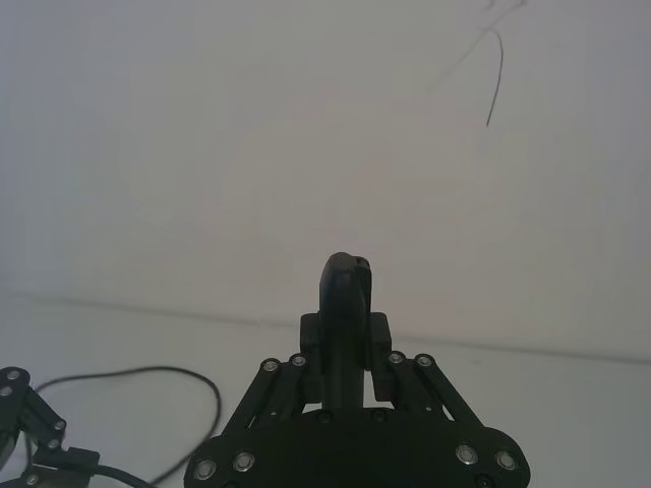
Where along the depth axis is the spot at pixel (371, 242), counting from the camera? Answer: about 51.2 centimetres
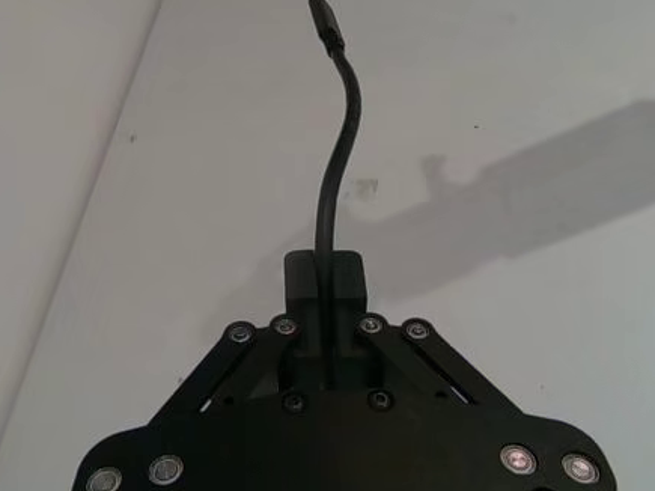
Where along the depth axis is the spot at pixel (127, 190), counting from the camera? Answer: about 61.6 centimetres
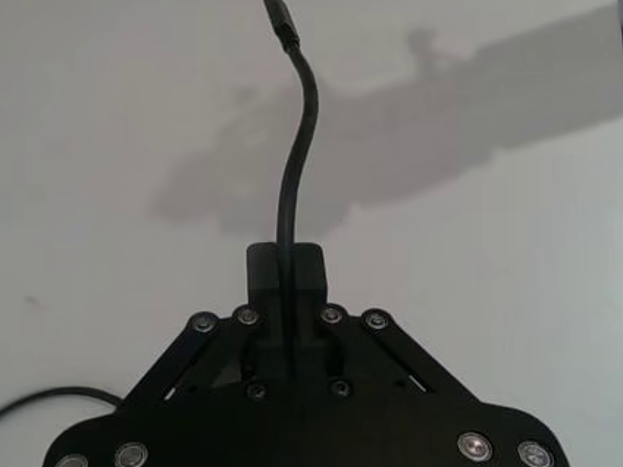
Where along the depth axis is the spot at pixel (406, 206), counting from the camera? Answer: about 34.2 centimetres
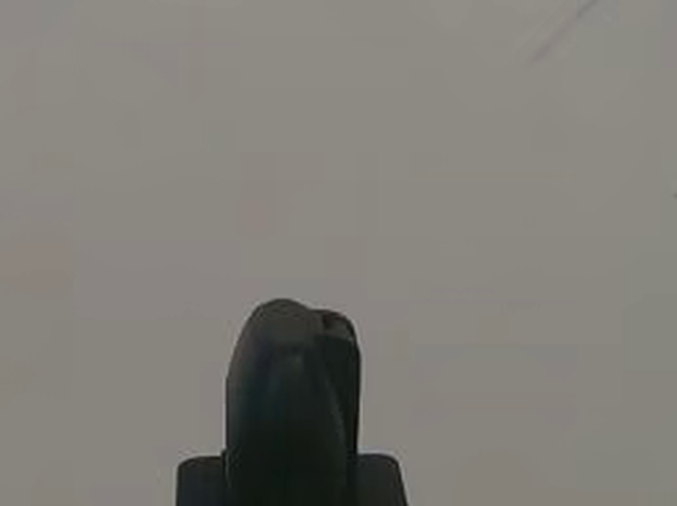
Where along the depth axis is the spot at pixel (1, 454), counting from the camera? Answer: about 59.1 centimetres
